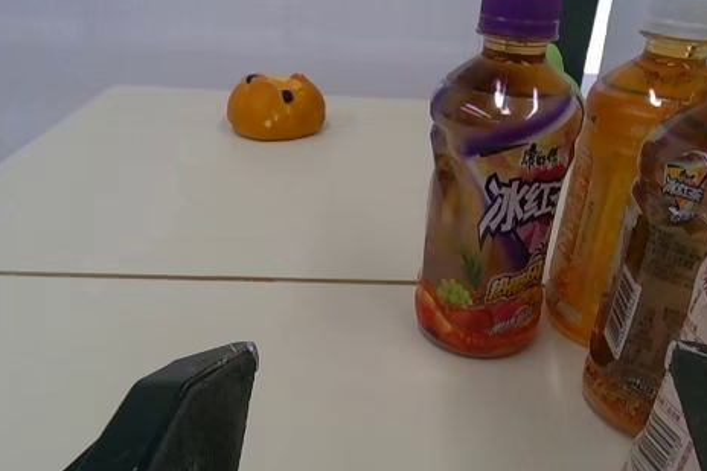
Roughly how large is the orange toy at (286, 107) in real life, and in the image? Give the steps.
True size ~ 8.4 cm
Edge pixels: (226, 107), (325, 107)
Size in pixels = 325 - 226 = 99 px
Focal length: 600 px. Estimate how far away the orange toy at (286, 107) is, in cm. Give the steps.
Distance = focal length * true size / size in pixels = 600 * 8.4 / 99 = 50.9 cm
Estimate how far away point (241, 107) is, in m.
0.502
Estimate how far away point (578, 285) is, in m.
0.282
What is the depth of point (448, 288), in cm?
26.4
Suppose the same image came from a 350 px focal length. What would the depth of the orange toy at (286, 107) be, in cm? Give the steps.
Distance = focal length * true size / size in pixels = 350 * 8.4 / 99 = 29.7 cm
